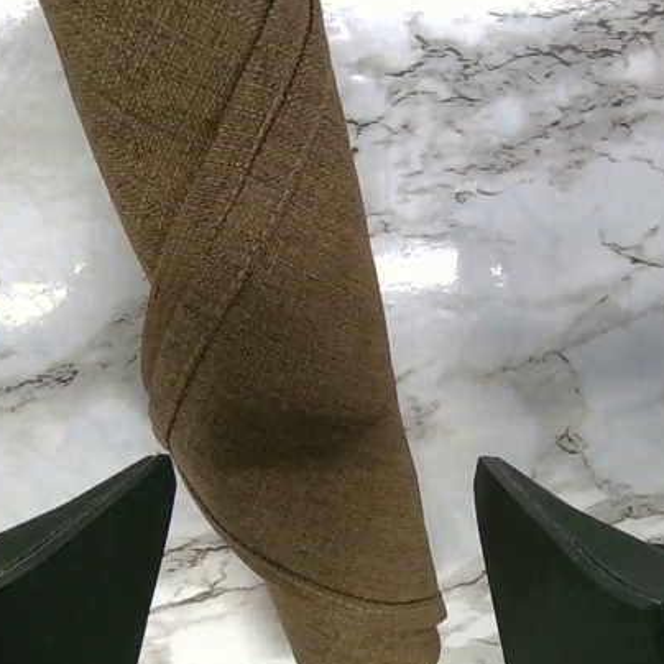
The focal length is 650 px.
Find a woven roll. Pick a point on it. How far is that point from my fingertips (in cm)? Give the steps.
Where the fingertips would meet: at (321, 475), depth ≈ 14.9 cm
Woven roll: at (204, 91), depth ≈ 12.6 cm
Forward = object depth − fingertip depth = 12.6 − 14.9 = -2.3 cm
Right of the fingertips ≈ -2.2 cm
Down from the fingertips ≈ -7.8 cm
Straight-line distance = √(forward² + right² + down²) = √((-2.3)² + (-2.2)² + (-7.8)²) = 8.4 cm
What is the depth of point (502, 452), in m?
0.231
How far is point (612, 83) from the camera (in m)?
0.180
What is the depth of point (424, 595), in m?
0.202
